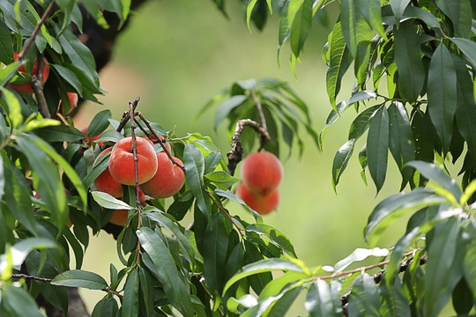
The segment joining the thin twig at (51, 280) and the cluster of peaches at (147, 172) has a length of 0.7 ft.
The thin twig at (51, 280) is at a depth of 4.1 ft.
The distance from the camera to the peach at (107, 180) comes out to 4.7 ft.
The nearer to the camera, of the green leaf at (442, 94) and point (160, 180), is the green leaf at (442, 94).
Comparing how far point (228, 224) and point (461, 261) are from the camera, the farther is point (228, 224).
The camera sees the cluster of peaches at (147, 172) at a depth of 4.5 ft.
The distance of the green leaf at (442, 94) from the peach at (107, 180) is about 1.7 ft.
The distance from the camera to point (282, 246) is 4.4 ft.
